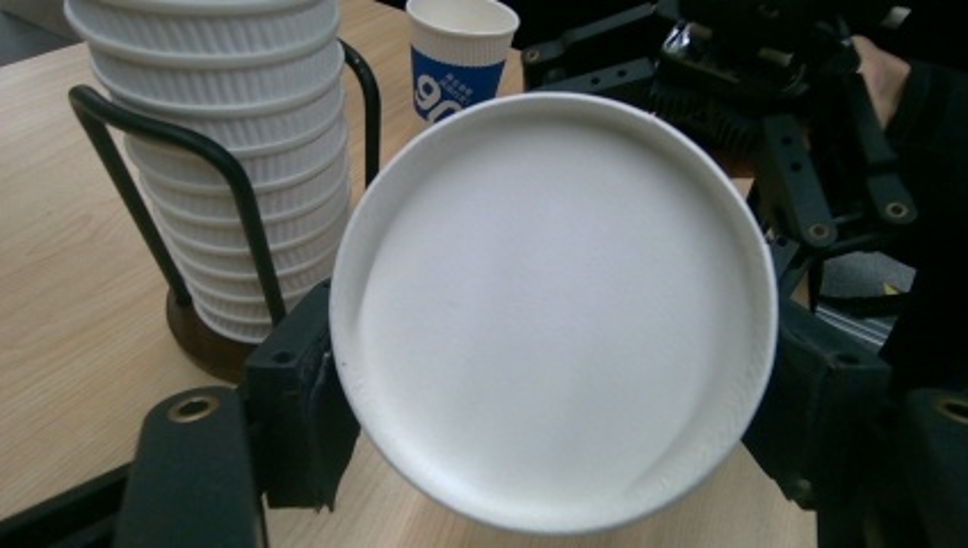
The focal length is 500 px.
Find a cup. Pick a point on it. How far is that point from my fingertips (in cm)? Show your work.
Where the fingertips would meet: pixel (526, 307), depth: about 11.4 cm
Cup: pixel (476, 46), depth: about 33.5 cm
Ahead = object depth - fingertip depth = 33.5 - 11.4 = 22.1 cm
Right of the fingertips: about -1.6 cm
Down from the fingertips: about -16.2 cm
Straight-line distance = sqrt(ahead^2 + right^2 + down^2) = sqrt(22.1^2 + (-1.6)^2 + (-16.2)^2) = 27.4 cm
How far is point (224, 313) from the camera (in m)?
0.218
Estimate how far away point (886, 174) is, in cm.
15.5
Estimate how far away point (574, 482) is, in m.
0.072
